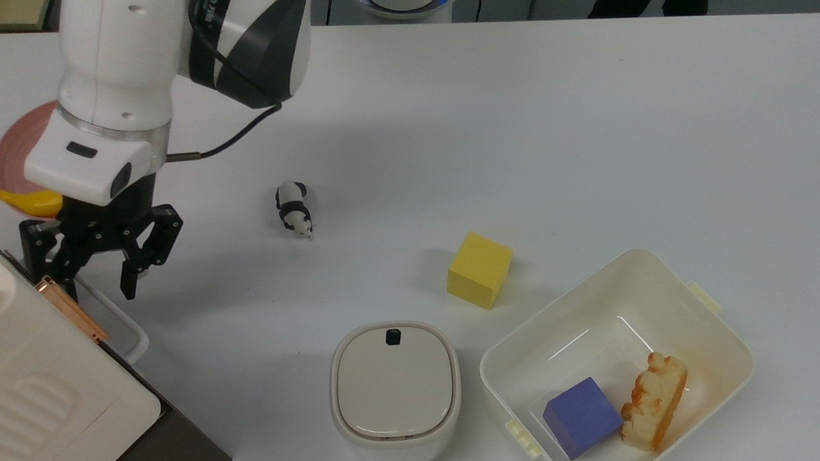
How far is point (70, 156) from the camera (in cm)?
55.0
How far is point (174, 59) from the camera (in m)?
0.557
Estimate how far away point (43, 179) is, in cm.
54.1
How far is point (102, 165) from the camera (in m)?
0.556
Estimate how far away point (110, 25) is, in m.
0.511
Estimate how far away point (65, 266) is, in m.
0.682
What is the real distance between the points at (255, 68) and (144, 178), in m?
0.137
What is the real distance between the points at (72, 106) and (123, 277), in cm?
22.9
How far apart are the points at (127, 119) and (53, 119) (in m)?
0.058
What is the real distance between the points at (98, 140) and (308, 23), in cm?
20.2
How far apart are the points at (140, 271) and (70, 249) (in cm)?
7.0
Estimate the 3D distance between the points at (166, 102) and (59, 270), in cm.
20.7
